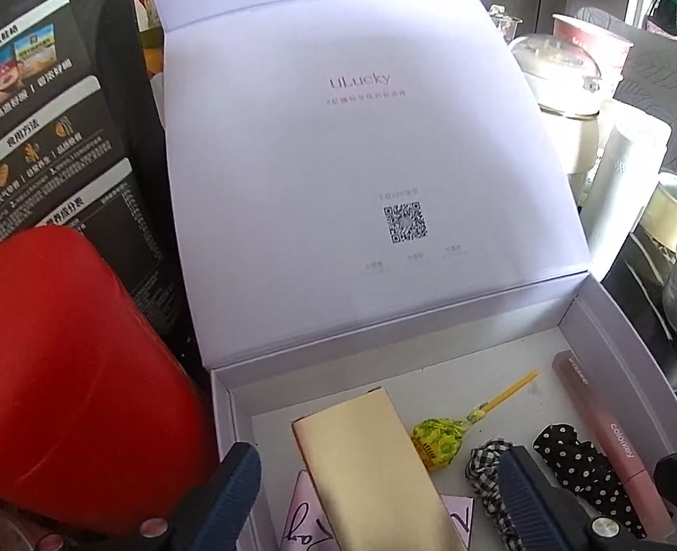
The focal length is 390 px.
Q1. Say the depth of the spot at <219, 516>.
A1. From where the picture was taken, the spot at <219, 516> is about 77 mm away.

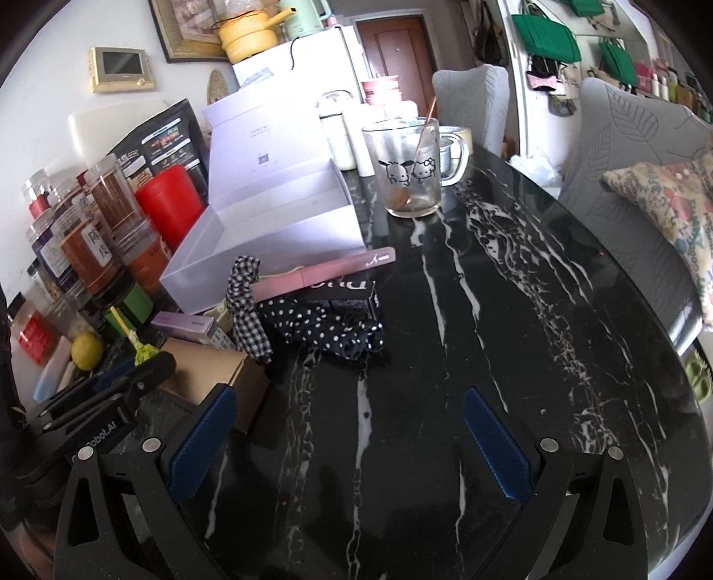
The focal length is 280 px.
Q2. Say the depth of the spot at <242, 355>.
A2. From where the picture was taken, the spot at <242, 355> is about 164 mm away.

